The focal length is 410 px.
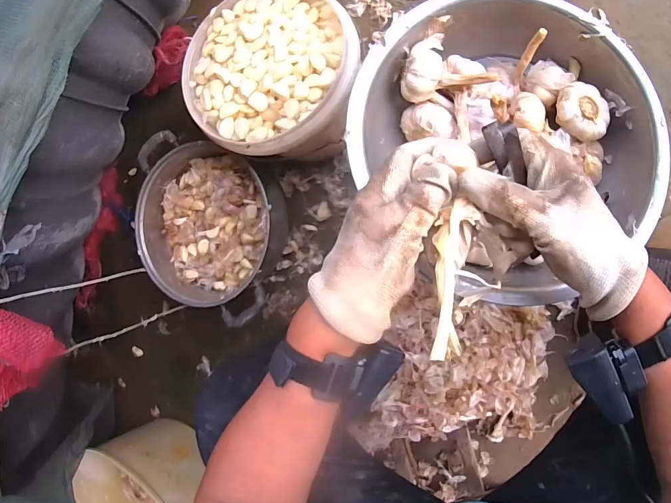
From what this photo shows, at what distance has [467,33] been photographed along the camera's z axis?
393mm

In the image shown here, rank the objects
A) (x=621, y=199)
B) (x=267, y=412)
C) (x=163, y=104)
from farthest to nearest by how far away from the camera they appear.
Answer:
(x=163, y=104)
(x=621, y=199)
(x=267, y=412)

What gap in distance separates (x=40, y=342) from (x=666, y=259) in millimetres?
862

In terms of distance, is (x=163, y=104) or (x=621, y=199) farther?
(x=163, y=104)

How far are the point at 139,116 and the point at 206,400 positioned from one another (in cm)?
78.0

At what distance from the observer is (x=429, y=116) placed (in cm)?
38.8

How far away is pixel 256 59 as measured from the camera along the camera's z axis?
52.9cm

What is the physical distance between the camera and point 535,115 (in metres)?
0.357

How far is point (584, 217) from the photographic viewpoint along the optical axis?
0.219 metres

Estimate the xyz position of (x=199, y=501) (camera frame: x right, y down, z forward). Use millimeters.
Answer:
(-113, 202, 276)

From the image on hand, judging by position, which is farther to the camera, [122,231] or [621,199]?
[122,231]

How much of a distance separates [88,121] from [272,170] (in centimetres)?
38.0

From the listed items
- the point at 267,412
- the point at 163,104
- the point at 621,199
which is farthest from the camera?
the point at 163,104

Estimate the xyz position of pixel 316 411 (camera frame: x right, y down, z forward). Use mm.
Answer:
(-15, 117, 286)

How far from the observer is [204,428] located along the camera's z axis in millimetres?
338

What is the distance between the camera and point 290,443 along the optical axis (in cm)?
27.8

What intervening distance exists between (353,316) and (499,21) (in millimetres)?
351

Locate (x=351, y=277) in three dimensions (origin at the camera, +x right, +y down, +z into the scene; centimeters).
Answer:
(1.0, 1.6, 25.8)

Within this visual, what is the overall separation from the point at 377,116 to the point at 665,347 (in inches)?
13.00

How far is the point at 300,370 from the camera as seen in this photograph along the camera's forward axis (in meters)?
0.272

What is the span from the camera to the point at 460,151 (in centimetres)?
26.8

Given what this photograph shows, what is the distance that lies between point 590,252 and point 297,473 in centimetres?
26.2
